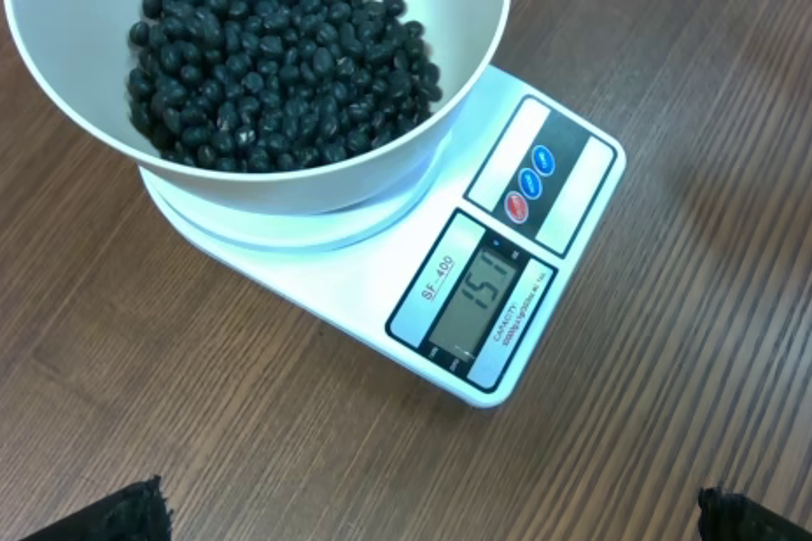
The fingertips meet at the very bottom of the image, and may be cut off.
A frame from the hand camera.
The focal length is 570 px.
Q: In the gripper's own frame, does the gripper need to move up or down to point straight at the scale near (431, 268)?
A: The gripper should go down.
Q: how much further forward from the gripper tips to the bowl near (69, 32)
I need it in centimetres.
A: Close to 14.8 centimetres.
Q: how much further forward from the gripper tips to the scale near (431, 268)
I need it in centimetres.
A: Close to 16.7 centimetres.
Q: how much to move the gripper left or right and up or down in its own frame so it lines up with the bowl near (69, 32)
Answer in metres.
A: You'd move 0.131 metres left and 0.075 metres up.
